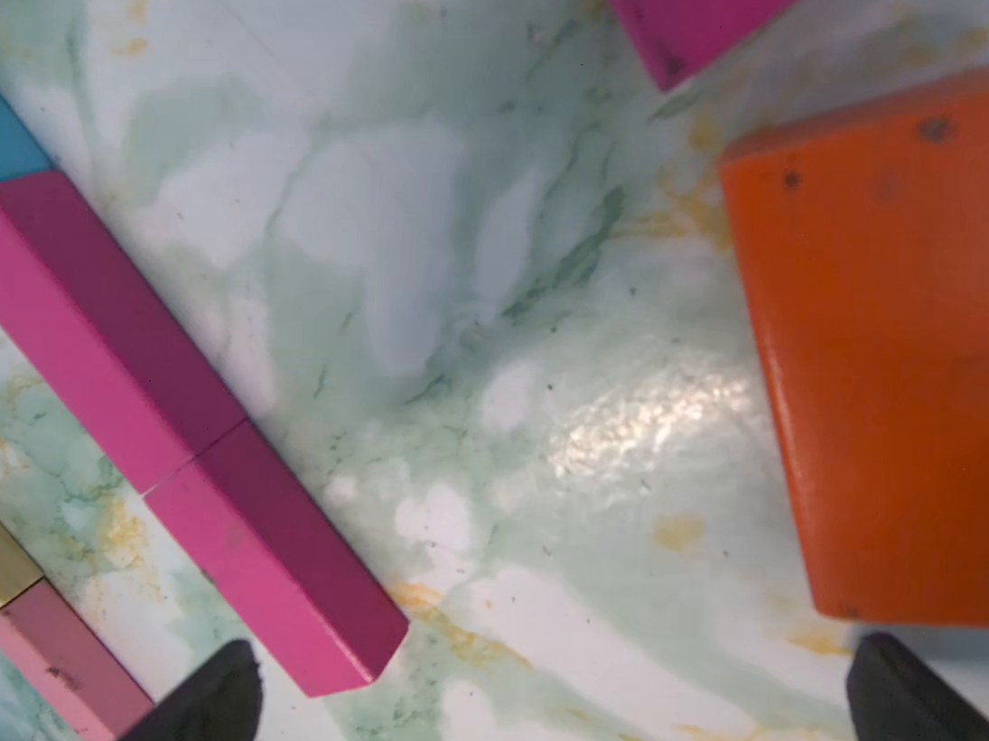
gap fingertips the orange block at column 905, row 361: 68 mm
